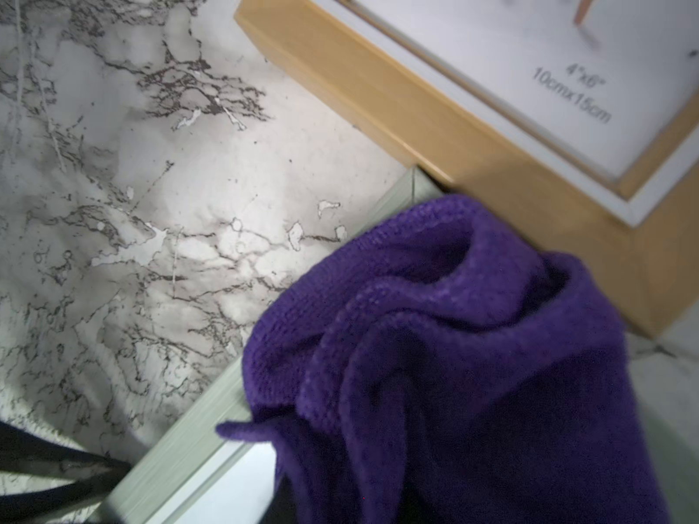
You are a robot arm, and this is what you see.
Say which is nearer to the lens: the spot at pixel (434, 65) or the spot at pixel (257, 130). spot at pixel (434, 65)
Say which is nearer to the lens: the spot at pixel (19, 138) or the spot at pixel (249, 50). spot at pixel (249, 50)
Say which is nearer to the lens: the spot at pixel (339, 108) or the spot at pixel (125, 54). spot at pixel (339, 108)
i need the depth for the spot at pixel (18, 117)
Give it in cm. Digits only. 15.0
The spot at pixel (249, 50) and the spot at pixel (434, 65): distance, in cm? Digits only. 7.9
